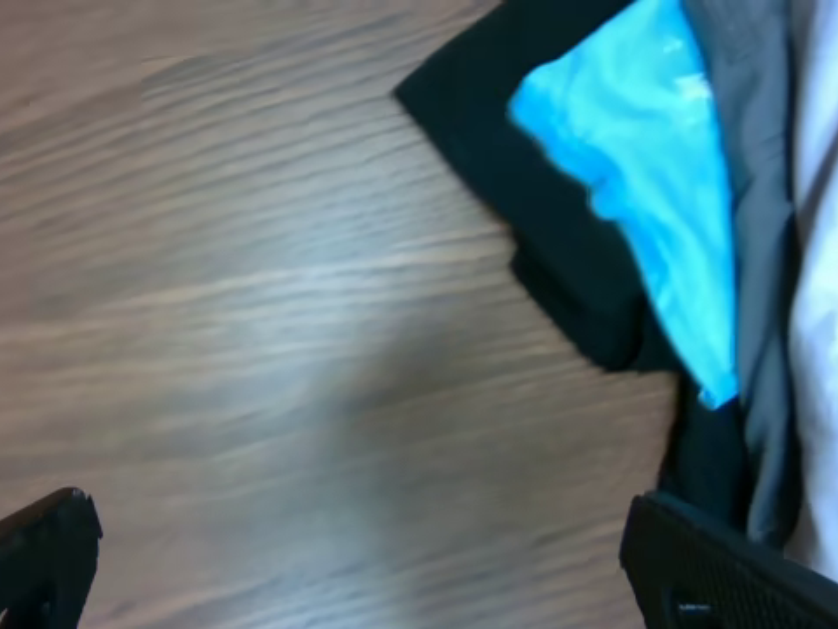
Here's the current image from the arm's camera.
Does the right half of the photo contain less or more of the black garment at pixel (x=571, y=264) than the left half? More
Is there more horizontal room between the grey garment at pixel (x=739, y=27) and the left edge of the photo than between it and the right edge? Yes
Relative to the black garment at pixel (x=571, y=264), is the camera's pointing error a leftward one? Yes
